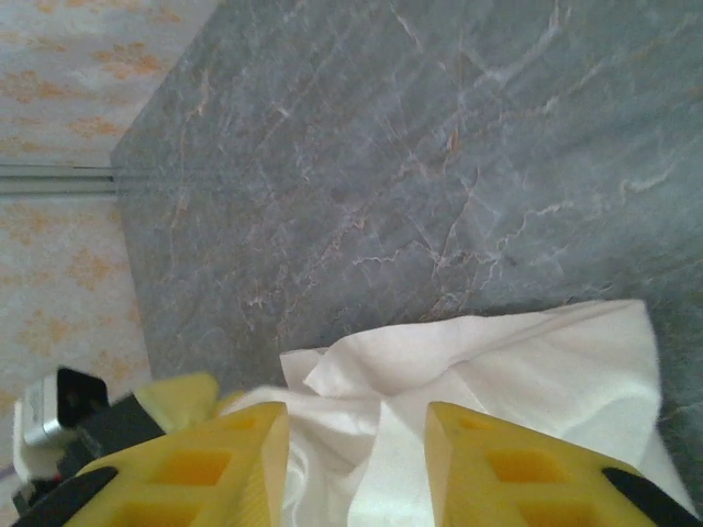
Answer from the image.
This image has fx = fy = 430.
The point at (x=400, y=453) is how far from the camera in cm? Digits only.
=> 16.0
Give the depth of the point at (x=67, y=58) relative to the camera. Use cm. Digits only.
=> 33.7
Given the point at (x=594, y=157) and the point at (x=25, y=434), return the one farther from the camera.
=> point at (x=25, y=434)
